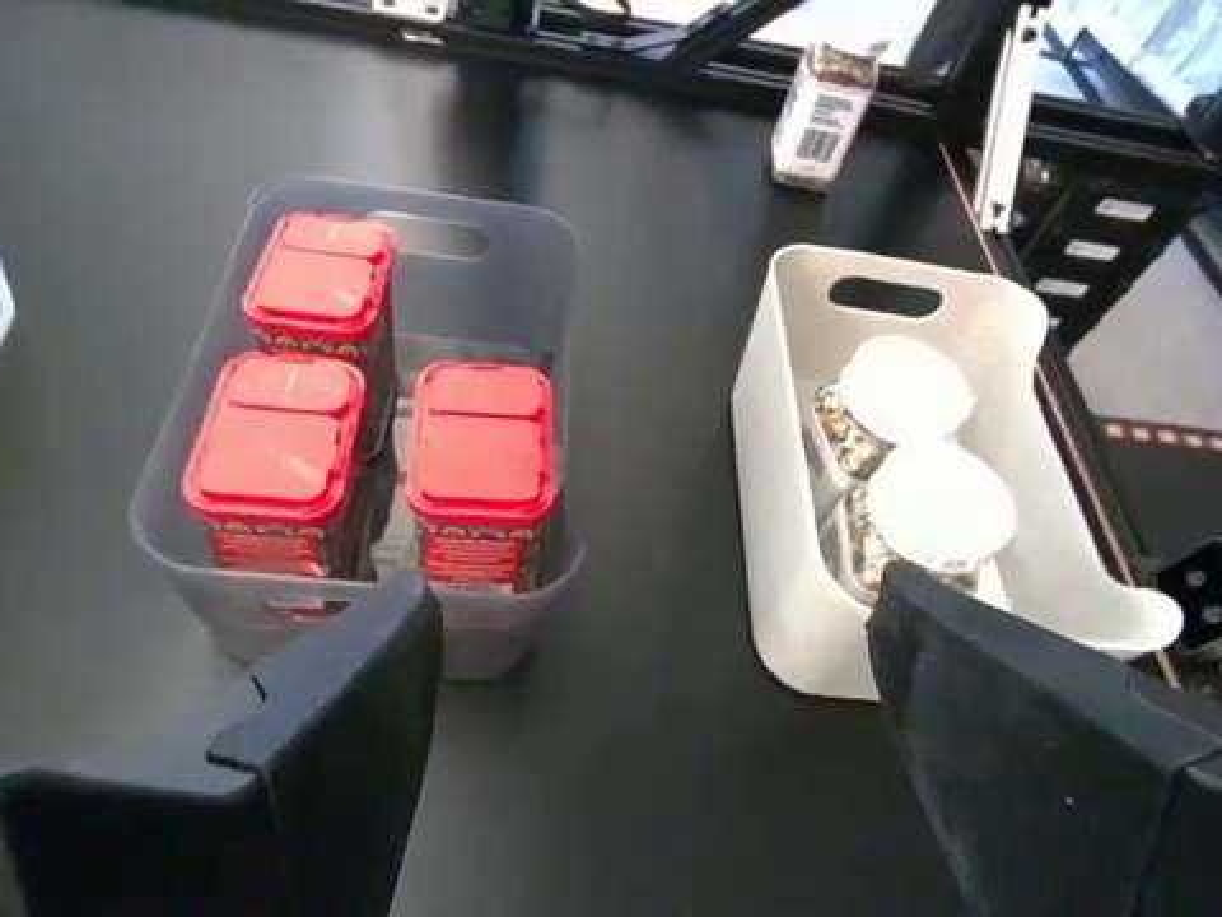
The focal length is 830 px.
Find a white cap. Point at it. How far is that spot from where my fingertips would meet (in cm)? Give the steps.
Where the fingertips would meet: pixel (654, 611), depth ≈ 11.0 cm
White cap: pixel (902, 383), depth ≈ 30.3 cm
Ahead = object depth − fingertip depth = 30.3 − 11.0 = 19.3 cm
Right of the fingertips ≈ 11.0 cm
Down from the fingertips ≈ -5.0 cm
Straight-line distance = √(ahead² + right² + down²) = √(19.3² + 11.0² + (-5.0)²) = 22.8 cm
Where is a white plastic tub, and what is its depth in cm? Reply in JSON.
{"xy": [986, 327], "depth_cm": 41.4}
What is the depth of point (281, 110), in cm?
52.6
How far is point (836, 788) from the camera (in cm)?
31.8
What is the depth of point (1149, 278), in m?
2.243
